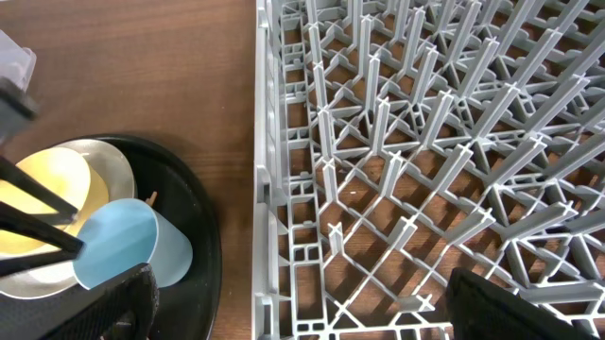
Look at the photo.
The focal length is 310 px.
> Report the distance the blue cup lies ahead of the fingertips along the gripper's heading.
about 15.2cm
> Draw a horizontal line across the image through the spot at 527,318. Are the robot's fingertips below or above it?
above
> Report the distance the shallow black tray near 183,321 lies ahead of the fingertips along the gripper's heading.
about 13.8cm
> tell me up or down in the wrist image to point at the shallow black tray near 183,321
down
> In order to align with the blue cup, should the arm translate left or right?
left
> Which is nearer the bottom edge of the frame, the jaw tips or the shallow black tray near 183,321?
the shallow black tray near 183,321
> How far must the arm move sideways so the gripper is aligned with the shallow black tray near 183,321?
left: 11.5cm
